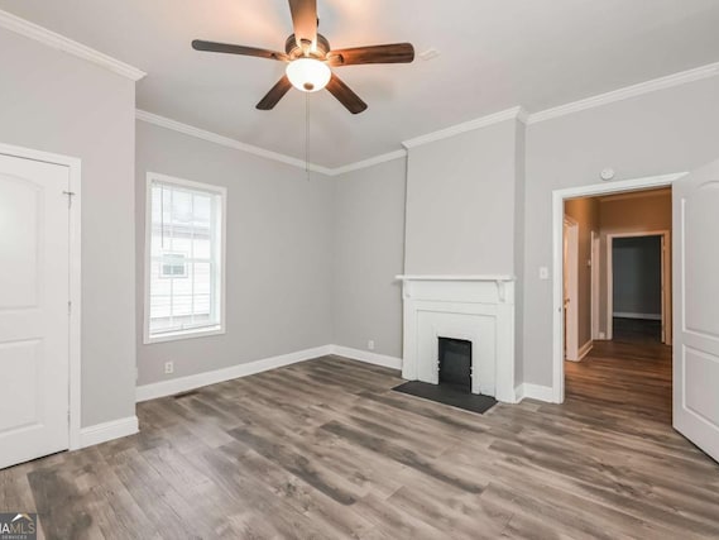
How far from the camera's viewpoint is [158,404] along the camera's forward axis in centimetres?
349

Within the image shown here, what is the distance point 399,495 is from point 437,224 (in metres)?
2.85

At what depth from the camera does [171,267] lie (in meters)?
3.91

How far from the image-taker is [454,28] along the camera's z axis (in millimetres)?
2375

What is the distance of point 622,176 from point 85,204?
4539mm

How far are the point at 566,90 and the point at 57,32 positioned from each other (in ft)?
13.3

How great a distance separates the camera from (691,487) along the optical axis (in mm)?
2117

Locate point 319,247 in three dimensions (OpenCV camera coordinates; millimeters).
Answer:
(-630, -358, 5443)

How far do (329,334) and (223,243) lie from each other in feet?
7.34

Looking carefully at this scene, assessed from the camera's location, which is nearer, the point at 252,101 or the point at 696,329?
the point at 696,329

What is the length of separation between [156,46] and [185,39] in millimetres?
259

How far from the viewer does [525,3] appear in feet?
7.05

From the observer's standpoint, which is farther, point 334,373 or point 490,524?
point 334,373

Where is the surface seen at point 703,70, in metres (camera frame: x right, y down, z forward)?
(2.78, -1.61, 2.80)

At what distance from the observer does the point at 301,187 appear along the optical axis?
5.18m

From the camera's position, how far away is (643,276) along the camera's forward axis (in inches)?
399

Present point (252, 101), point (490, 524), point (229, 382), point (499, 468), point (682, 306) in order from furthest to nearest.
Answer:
point (229, 382) > point (252, 101) > point (682, 306) > point (499, 468) > point (490, 524)

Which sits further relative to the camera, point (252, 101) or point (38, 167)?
point (252, 101)

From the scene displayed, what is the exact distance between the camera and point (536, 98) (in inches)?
130

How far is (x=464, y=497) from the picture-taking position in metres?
2.04

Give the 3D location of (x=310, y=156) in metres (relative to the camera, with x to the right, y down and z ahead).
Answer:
(-0.70, -1.62, 4.95)

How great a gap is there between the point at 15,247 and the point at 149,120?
75.0 inches

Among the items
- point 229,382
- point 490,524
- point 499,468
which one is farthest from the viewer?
point 229,382
